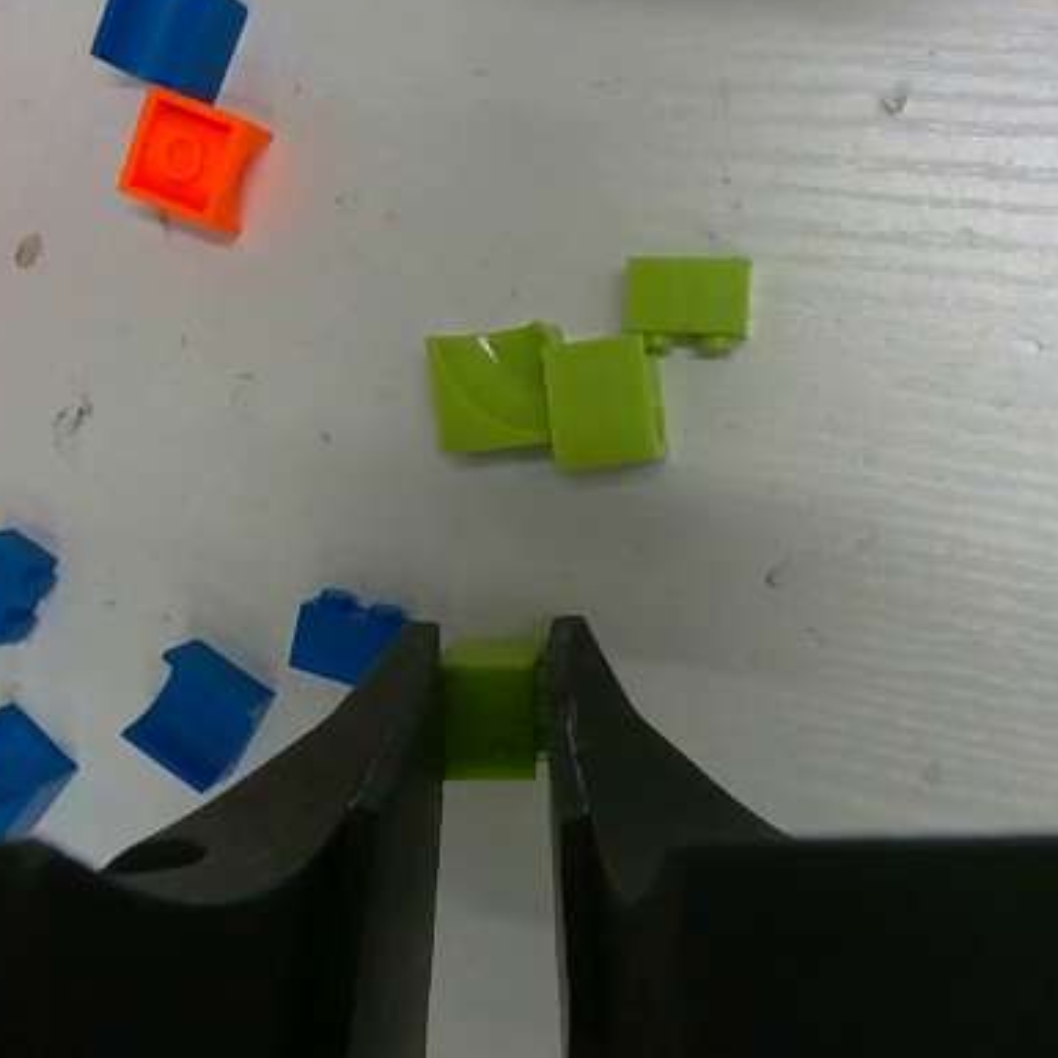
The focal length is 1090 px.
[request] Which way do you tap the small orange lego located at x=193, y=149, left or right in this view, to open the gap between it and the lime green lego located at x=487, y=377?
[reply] Left.
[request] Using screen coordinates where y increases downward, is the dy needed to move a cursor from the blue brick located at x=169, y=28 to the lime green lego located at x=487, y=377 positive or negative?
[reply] Positive.
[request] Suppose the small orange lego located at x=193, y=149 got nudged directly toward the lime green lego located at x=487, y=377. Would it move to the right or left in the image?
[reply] Right.
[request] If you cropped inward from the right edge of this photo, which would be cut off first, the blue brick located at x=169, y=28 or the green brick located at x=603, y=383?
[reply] The green brick.
